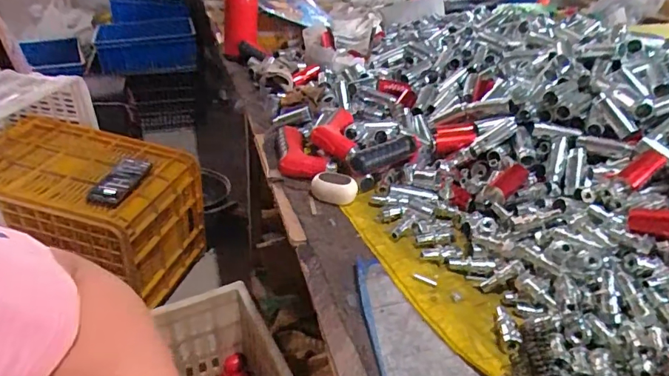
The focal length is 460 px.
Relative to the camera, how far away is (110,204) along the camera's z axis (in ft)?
3.11

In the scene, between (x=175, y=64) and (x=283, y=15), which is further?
(x=175, y=64)

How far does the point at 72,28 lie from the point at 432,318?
2206 millimetres

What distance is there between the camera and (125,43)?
1794mm

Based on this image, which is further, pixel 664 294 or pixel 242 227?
pixel 242 227

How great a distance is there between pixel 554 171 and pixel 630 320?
0.837 ft

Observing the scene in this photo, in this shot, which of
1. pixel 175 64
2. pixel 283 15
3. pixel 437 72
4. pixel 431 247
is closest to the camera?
pixel 431 247

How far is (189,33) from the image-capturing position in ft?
5.92

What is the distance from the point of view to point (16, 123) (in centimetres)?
120.2

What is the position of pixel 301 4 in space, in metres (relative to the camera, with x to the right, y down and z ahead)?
(-0.081, -0.449, 1.117)

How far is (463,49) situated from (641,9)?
83.2 centimetres

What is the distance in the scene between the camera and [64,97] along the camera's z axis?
117.6cm

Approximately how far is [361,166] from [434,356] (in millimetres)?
286

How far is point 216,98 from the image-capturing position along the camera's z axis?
7.124ft

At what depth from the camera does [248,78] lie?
1.03 meters

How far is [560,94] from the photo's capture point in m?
0.66

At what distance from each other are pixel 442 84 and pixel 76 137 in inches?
36.18

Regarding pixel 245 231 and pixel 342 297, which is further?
pixel 245 231

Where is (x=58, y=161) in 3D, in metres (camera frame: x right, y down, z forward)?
(-0.655, -0.062, 1.082)

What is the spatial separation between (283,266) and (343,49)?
0.54 m

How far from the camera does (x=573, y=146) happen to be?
25.19 inches

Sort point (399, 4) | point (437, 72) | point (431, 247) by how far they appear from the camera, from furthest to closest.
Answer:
1. point (399, 4)
2. point (437, 72)
3. point (431, 247)

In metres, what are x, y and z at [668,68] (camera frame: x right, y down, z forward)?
(0.496, -0.177, 0.676)
